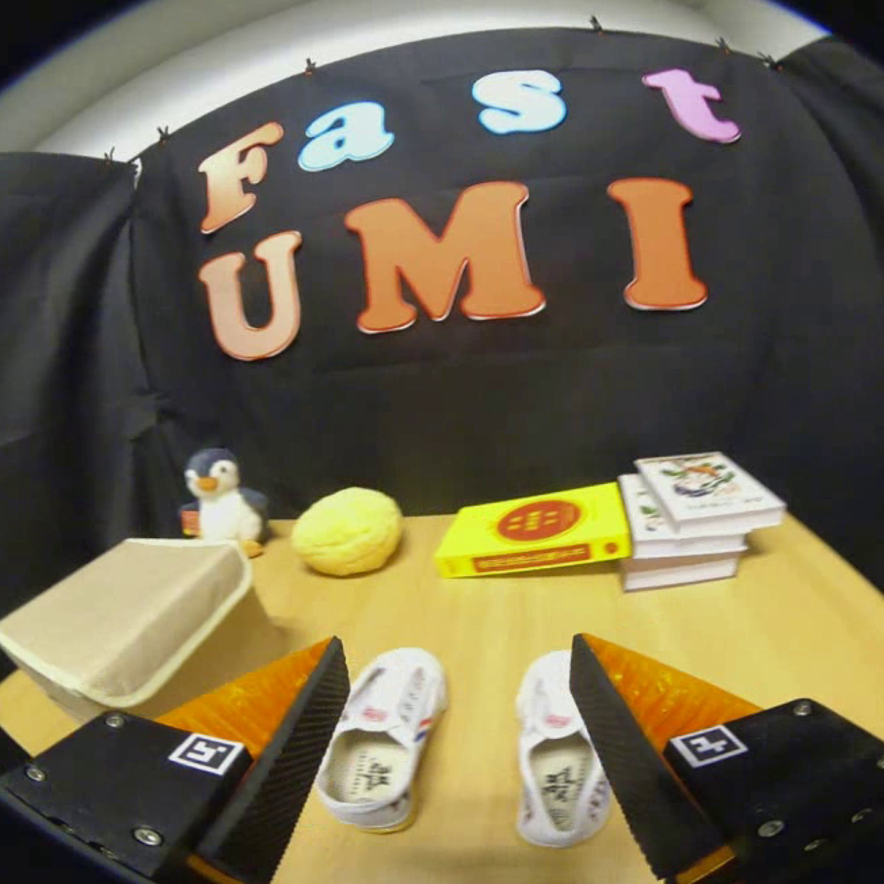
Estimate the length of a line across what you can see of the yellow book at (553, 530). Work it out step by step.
True size ~ 27.5 cm
Endpoints: (436, 550), (625, 518)
Size in pixels = sqrt((625 - 436)**2 + (550 - 518)**2) = 192 px
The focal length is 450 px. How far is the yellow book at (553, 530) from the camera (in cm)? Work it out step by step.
Distance from the camera = focal length * true size / size in pixels = 450 * 27.5 / 192 = 64.5 cm
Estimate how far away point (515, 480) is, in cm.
88.5
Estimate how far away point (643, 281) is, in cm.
71.1
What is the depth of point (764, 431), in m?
0.751
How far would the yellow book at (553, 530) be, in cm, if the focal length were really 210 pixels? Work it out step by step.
Distance from the camera = focal length * true size / size in pixels = 210 * 27.5 / 192 = 30.1 cm
